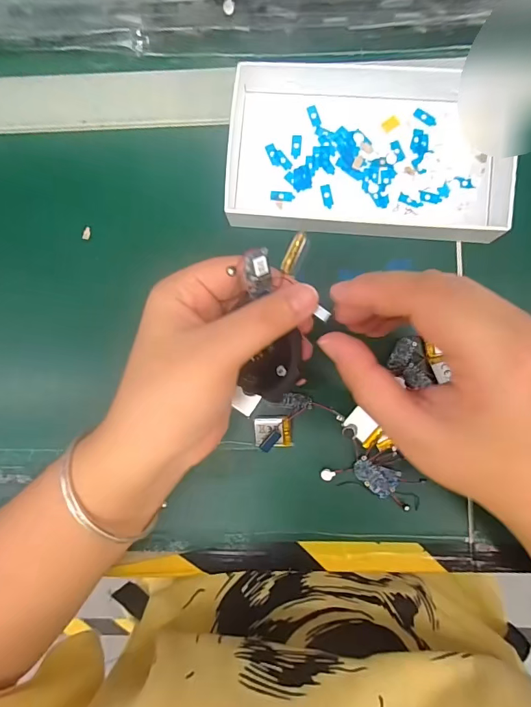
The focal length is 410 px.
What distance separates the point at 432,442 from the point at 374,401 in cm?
2.8

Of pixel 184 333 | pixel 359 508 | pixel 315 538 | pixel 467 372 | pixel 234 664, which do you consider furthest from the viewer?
pixel 359 508

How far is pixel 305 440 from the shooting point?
38.9 cm

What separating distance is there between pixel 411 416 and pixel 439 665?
0.153m

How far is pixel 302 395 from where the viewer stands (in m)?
0.271

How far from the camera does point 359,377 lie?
0.179 metres

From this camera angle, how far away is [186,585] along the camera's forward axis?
1.089 feet

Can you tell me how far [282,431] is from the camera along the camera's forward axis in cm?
26.4

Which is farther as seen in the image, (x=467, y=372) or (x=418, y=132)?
(x=418, y=132)

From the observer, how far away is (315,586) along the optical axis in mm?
303

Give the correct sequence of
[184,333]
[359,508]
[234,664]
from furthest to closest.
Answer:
[359,508] → [234,664] → [184,333]

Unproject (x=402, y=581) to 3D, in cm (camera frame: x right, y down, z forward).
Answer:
(10.4, 17.4, 31.5)

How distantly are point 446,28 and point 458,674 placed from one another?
40.8cm

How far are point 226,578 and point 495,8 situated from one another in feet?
1.502

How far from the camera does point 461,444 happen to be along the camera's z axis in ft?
0.545

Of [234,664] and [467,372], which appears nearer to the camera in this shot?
[467,372]

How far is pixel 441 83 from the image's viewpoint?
0.285m

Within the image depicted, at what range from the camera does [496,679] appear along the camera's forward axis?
222 millimetres

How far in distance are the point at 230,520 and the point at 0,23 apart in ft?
1.374

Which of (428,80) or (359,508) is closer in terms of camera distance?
(428,80)

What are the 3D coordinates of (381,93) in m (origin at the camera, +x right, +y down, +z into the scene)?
(0.079, -0.178, 0.282)

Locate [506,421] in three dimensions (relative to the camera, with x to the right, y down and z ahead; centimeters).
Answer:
(9.0, 2.6, 15.5)
